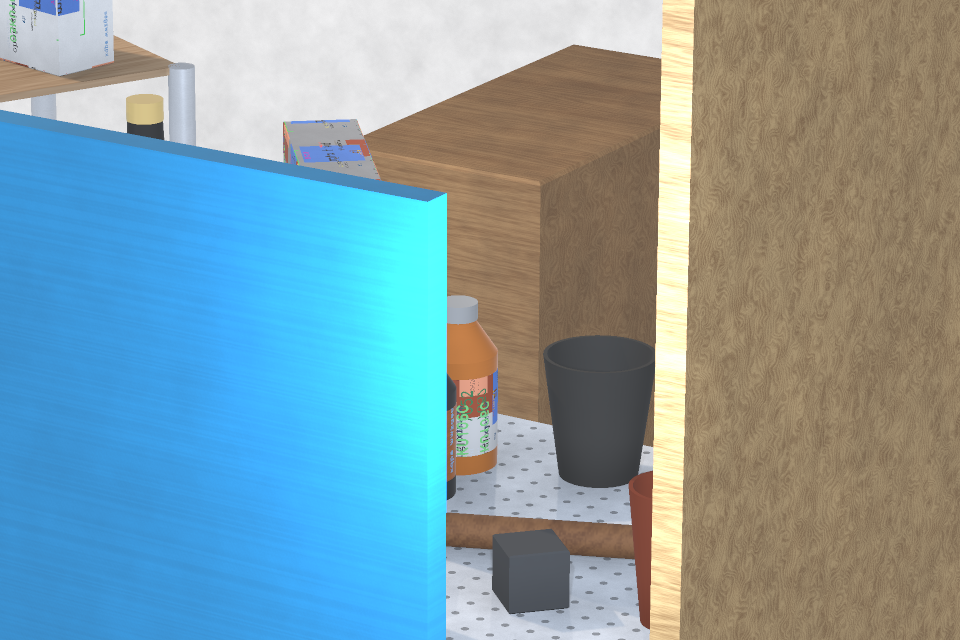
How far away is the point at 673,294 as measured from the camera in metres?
2.280

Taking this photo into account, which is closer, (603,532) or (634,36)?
(603,532)

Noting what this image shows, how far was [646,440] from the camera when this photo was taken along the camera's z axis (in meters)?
4.566

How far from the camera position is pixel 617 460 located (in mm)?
3009

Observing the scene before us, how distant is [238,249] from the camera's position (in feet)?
7.471

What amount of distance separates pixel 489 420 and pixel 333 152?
0.241 m

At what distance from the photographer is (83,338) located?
7.732 ft

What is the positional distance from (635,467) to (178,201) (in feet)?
2.661

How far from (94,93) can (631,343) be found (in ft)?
10.150

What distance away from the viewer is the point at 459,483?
302.4 centimetres

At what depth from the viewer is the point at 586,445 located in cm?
300.2

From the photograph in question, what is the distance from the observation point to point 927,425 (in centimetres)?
260.5

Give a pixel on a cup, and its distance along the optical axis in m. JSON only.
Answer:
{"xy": [599, 406], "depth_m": 2.985}

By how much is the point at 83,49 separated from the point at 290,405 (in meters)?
0.783

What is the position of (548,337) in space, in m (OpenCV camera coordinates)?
(0.074, 0.019, 4.323)

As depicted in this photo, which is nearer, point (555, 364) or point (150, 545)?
point (150, 545)

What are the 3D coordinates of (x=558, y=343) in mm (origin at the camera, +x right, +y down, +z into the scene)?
(60, 18, 3037)

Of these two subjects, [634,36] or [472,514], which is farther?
[634,36]
